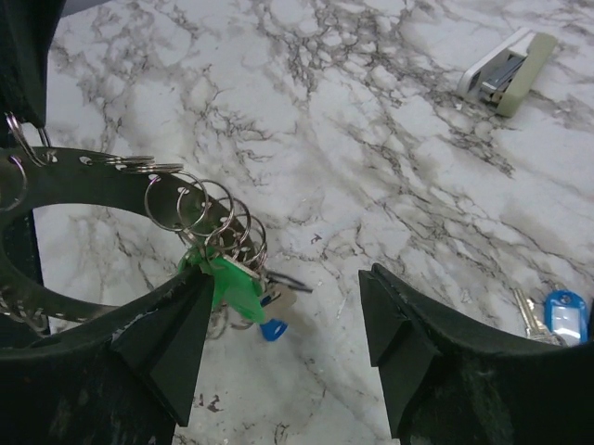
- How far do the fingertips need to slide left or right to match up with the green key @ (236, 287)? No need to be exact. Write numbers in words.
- Twenty-two millimetres left.
